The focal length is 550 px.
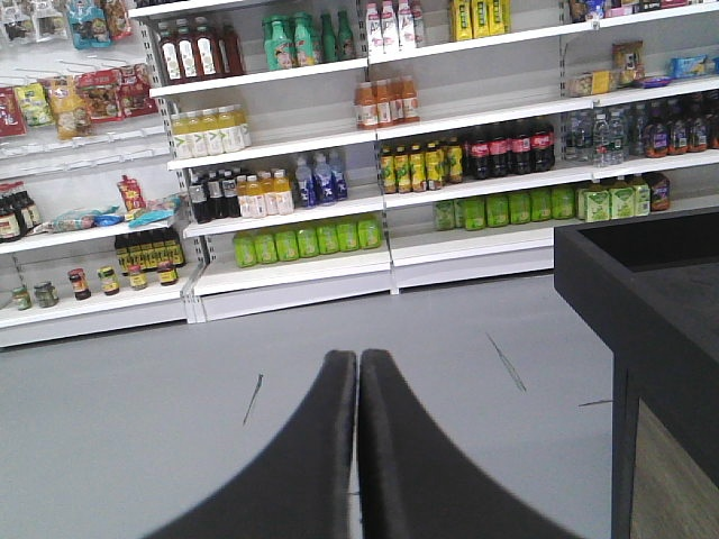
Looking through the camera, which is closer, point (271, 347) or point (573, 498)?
point (573, 498)

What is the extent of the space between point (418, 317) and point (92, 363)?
1341 mm

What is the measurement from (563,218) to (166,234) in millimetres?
1892

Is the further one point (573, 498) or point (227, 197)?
point (227, 197)

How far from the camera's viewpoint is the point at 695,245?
812 mm

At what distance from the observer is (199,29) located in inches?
87.69

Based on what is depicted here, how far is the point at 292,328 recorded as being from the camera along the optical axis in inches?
91.99

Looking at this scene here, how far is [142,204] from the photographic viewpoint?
8.895 ft

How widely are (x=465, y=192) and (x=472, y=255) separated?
0.278 meters

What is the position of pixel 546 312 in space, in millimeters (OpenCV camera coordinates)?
(733, 234, 2157)

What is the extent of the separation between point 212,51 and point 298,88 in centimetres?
44.3

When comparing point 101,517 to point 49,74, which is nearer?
point 101,517

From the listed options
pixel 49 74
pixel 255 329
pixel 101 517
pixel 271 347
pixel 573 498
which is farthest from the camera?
pixel 49 74

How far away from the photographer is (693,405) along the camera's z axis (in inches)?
20.50

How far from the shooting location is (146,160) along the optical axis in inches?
105.39

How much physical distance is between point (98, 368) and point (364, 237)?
4.096 feet

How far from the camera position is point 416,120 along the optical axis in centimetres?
248.8

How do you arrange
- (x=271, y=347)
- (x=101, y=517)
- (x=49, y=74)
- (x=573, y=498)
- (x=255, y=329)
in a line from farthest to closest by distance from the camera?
(x=49, y=74) > (x=255, y=329) > (x=271, y=347) > (x=101, y=517) > (x=573, y=498)

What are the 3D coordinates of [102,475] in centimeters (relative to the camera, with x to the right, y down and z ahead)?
(-72.6, 64.0, 160.9)

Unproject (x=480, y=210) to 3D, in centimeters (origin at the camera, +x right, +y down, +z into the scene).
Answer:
(58.4, -19.8, 263.1)

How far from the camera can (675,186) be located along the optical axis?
271.5 centimetres

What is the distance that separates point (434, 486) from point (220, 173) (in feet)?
8.348

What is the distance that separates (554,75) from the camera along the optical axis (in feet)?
8.456
